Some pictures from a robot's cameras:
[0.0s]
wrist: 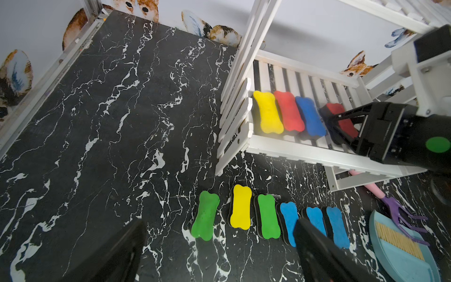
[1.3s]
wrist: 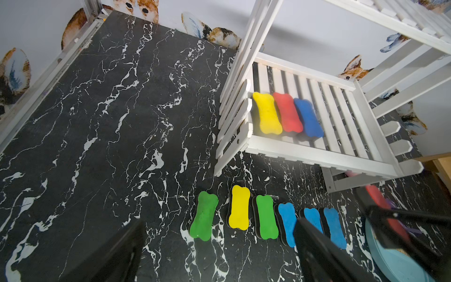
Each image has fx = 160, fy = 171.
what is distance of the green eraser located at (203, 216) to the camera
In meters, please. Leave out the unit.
0.273
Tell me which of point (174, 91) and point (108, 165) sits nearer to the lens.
point (108, 165)
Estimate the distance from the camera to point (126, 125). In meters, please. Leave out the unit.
0.329
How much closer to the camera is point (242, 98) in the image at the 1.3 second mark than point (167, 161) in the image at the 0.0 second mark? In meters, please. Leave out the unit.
0.078
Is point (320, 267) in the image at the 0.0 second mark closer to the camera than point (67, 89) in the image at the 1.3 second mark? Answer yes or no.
Yes
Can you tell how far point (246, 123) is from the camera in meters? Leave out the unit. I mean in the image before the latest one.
0.200
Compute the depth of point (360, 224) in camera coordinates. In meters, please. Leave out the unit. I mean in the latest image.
0.371
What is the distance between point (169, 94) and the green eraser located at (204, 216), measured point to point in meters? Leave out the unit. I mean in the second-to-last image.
0.274
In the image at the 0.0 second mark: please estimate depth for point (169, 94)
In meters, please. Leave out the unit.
0.390
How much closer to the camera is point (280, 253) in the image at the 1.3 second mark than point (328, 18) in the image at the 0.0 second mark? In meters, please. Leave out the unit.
0.169
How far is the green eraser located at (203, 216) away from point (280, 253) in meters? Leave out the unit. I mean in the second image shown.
0.165
